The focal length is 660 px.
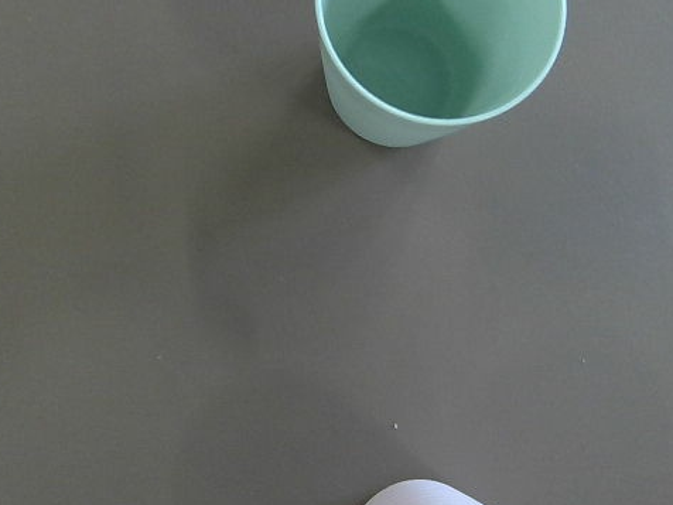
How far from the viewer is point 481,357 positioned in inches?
10.64

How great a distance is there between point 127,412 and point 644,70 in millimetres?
260

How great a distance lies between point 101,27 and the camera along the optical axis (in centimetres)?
26.3

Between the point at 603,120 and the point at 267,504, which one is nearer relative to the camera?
the point at 267,504

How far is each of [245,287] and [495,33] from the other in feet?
0.445

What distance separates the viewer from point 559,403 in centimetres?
27.2

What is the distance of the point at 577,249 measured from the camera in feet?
0.908

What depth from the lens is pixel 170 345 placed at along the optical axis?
25.8 cm

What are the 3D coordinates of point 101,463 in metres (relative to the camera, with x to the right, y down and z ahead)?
(-0.088, 0.079, 0.253)

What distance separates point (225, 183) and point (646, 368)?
193mm

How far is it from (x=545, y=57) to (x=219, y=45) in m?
0.134

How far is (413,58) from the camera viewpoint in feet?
0.899

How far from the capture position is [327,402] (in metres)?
0.263

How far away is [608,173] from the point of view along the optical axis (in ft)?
0.919

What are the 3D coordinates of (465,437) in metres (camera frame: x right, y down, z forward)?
(0.053, 0.075, 0.268)

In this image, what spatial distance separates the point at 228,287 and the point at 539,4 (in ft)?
0.501

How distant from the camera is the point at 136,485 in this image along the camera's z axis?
25.4cm

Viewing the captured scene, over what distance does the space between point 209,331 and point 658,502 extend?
0.654ft

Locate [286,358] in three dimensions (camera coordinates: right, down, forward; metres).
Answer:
(-0.020, 0.042, 0.262)
